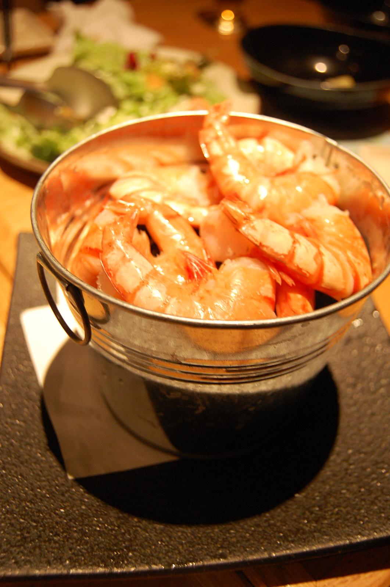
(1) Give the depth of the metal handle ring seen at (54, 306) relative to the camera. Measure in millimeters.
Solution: 230 mm
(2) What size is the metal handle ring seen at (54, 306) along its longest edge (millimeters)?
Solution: 35 mm
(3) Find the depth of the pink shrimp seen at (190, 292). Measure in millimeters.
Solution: 216 mm
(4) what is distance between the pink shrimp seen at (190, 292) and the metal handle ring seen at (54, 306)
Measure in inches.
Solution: 2.0 in
